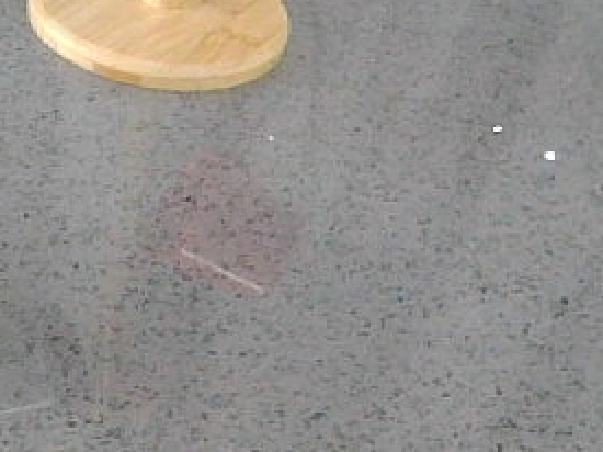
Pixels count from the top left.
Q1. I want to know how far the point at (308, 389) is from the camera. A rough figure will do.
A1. 375 mm

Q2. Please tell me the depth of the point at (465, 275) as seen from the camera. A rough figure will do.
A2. 448 mm

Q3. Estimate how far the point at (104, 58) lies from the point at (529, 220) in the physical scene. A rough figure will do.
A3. 206 mm

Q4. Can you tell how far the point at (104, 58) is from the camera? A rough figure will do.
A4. 505 mm

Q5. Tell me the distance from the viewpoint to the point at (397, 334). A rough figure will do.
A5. 410 mm

